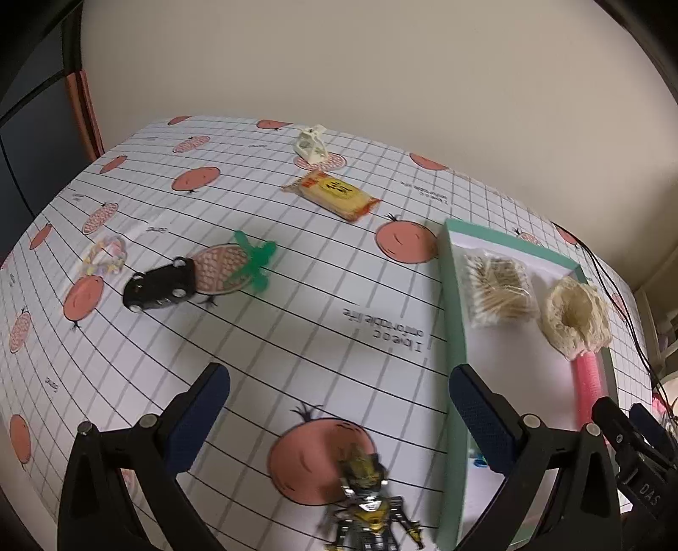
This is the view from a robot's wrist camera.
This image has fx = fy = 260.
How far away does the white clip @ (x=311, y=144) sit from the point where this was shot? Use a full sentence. From where the picture was taken, the white clip @ (x=311, y=144) is about 319 millimetres away.
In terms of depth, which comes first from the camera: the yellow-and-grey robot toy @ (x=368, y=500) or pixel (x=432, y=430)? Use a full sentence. Between the yellow-and-grey robot toy @ (x=368, y=500) and pixel (x=432, y=430), the one closer to the camera is the yellow-and-grey robot toy @ (x=368, y=500).
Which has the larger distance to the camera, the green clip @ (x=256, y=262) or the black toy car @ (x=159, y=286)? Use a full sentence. Between the green clip @ (x=256, y=262) and the black toy car @ (x=159, y=286), the more distant from the lens is the green clip.
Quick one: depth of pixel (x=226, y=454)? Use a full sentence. The estimated depth of pixel (x=226, y=454) from the camera is 138 millimetres.
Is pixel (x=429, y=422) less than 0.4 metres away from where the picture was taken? yes
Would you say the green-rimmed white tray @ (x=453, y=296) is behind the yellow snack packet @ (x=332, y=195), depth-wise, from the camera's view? no
